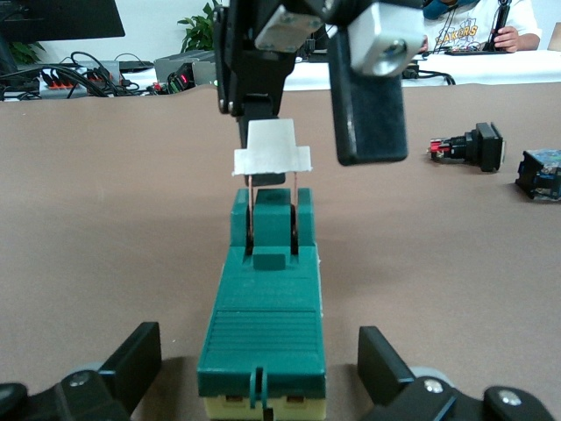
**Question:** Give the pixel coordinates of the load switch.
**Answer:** (263, 324)

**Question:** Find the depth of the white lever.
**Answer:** 17.6cm

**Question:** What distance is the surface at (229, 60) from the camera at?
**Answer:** 17.8cm

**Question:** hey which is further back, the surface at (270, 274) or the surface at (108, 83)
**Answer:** the surface at (108, 83)

